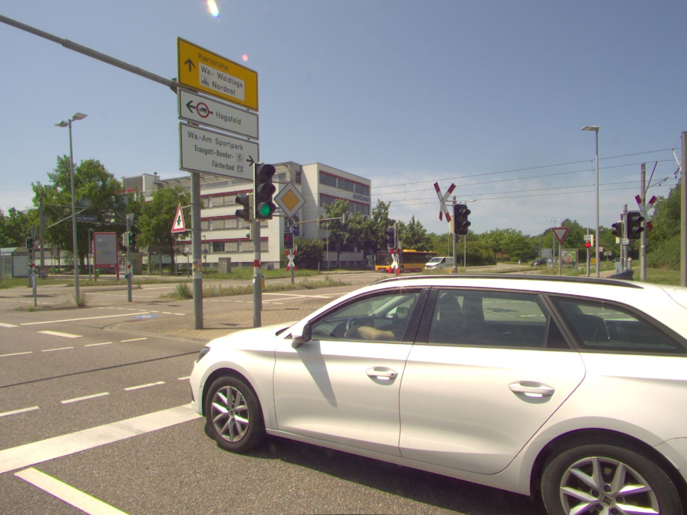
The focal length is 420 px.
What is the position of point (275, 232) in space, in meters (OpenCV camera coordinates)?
(-9.08, -3.20, 56.32)

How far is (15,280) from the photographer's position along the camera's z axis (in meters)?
34.6

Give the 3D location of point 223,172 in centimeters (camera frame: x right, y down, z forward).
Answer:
(-305, -207, 1077)

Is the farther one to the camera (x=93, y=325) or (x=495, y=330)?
(x=93, y=325)

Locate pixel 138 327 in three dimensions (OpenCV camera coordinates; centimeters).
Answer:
(-524, 173, 1081)

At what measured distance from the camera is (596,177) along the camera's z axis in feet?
58.0

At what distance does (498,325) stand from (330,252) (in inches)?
2370

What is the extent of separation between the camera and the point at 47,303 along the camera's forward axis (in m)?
18.1

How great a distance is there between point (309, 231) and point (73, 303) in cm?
4564

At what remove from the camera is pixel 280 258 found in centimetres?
5604

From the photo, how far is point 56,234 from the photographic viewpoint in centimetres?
5762

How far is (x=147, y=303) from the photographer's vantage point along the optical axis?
17678 millimetres

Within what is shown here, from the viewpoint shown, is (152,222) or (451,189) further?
(152,222)

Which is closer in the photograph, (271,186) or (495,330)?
(495,330)

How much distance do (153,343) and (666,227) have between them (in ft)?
161

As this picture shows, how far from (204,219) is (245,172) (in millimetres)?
54454

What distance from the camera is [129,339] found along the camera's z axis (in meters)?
9.06

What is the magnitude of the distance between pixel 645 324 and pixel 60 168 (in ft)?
224

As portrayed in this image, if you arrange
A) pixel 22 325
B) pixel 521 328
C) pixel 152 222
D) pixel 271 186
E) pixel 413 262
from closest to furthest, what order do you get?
1. pixel 521 328
2. pixel 271 186
3. pixel 22 325
4. pixel 152 222
5. pixel 413 262

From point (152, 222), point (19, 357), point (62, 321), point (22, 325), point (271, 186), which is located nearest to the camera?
point (19, 357)

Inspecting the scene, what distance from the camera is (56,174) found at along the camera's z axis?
184 feet

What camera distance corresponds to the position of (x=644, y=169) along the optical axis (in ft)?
88.4

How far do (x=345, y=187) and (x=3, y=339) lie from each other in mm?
61095
